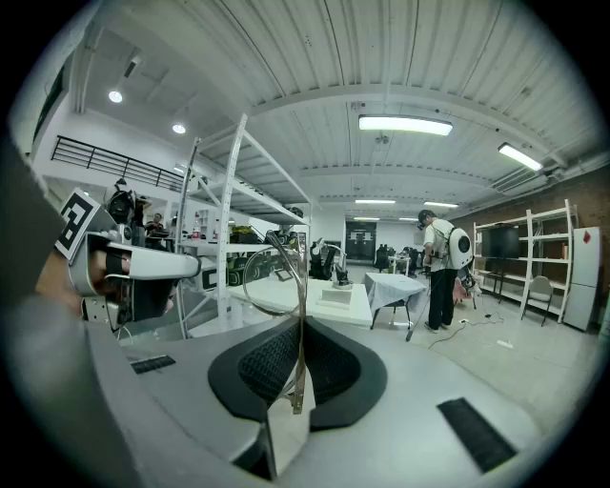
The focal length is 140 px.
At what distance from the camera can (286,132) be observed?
2032 mm

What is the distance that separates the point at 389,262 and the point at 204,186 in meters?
5.789

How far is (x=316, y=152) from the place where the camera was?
2600mm

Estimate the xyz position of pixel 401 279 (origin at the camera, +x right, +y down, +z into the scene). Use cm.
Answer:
(127.7, 48.7, 167.3)

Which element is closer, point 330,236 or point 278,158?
point 278,158

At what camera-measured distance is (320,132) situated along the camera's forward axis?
203.0 centimetres

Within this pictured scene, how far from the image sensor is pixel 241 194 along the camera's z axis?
42.75 inches

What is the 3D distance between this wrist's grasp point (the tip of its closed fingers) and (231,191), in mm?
943

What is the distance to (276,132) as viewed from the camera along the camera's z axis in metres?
2.029

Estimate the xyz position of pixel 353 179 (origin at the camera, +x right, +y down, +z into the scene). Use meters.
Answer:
(1.303, -1.734, 3.640)

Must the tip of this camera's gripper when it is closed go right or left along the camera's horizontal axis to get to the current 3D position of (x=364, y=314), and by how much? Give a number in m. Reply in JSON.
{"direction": "right", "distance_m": 0.271}

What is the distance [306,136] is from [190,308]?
2.872 m

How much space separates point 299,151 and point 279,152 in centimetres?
40.6

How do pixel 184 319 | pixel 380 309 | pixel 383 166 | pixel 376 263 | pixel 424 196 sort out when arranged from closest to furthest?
pixel 184 319, pixel 380 309, pixel 383 166, pixel 424 196, pixel 376 263

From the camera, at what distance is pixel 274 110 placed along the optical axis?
55.90 inches

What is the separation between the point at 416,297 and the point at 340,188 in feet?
12.155

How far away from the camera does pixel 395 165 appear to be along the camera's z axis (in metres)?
2.639

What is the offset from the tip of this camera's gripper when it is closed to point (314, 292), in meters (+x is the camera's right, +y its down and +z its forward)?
(0.061, 0.257, 0.773)

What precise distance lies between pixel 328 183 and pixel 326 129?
2.121 metres

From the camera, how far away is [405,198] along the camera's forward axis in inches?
167.76

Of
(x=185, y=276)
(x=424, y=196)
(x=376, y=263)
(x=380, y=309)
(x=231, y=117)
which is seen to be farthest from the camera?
(x=376, y=263)

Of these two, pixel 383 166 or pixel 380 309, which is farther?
pixel 383 166

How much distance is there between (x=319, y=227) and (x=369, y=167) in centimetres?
317.1

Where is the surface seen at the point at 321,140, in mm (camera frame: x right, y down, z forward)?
(287, -1815, 2224)

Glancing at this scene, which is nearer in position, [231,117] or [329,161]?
[231,117]

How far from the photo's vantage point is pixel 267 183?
1790 mm

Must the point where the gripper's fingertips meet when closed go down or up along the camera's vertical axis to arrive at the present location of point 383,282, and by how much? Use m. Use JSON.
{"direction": "down", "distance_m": 0.422}
